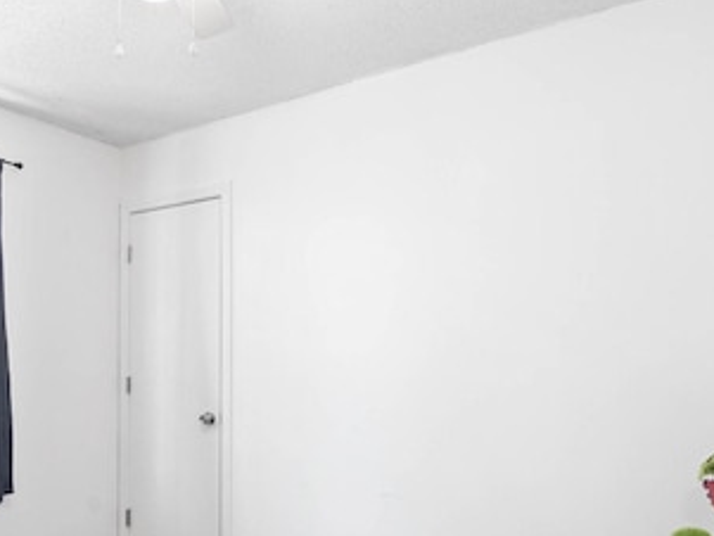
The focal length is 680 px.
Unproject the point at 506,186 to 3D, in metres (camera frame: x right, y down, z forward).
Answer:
(0.53, -0.29, 2.69)

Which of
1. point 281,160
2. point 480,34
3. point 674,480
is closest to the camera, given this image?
point 674,480

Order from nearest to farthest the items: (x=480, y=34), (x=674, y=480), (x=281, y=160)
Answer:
(x=674, y=480) < (x=480, y=34) < (x=281, y=160)

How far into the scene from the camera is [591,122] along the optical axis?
257 centimetres

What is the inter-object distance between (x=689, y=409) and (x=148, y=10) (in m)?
2.21

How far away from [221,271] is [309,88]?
0.94 metres

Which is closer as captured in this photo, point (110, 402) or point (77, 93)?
point (77, 93)

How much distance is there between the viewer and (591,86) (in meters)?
2.58

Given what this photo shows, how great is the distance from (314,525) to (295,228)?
134 centimetres

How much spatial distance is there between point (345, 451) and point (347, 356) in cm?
41

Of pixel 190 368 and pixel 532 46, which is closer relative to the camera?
pixel 532 46

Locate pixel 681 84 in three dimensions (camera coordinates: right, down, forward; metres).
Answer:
(1.01, -0.57, 2.45)

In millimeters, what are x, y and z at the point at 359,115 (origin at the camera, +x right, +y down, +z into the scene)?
(-13, -641, 3033)

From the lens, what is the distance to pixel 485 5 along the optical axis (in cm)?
251

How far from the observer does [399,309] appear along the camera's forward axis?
284 cm

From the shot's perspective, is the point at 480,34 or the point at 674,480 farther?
the point at 480,34

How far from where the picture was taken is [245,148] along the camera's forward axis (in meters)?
3.32

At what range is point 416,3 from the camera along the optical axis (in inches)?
96.9

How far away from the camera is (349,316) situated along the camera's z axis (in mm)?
2946

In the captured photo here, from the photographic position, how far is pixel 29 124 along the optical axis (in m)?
3.20

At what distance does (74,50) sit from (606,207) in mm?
2021

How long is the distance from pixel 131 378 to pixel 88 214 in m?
0.91

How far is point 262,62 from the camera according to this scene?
281 cm
